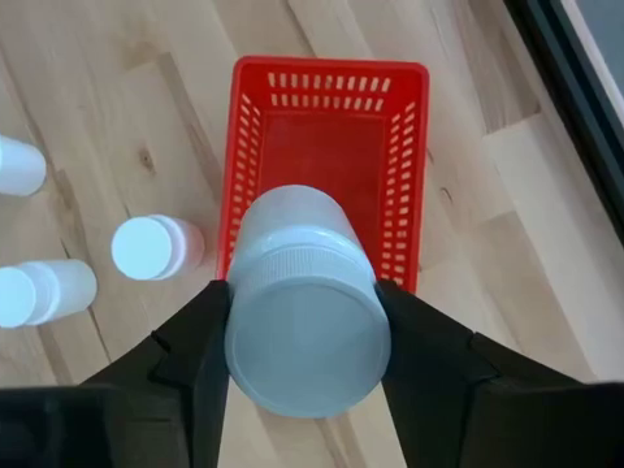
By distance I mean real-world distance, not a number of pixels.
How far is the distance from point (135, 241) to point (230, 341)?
165 mm

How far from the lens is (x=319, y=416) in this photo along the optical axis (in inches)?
3.72

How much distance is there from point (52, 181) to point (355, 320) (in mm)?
299

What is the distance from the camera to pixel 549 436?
51 millimetres

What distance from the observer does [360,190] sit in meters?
0.301

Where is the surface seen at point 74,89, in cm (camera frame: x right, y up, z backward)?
(-17.9, 11.0, -30.2)

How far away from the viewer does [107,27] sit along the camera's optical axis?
30.3 cm

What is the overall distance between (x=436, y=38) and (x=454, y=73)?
0.092 ft

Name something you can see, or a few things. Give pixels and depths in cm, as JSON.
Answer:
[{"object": "red basket", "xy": [330, 170], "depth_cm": 30.2}]

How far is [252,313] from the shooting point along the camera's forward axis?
87 mm

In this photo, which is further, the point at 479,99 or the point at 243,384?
the point at 479,99

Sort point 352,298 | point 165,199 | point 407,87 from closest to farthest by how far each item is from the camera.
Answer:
point 352,298 → point 407,87 → point 165,199

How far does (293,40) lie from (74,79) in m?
0.167

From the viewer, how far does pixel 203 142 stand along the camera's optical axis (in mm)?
302

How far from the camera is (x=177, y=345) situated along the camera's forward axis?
69 mm

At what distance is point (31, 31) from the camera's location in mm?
303

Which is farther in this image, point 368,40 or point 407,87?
point 368,40

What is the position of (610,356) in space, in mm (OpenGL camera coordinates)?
(197, -82, -301)
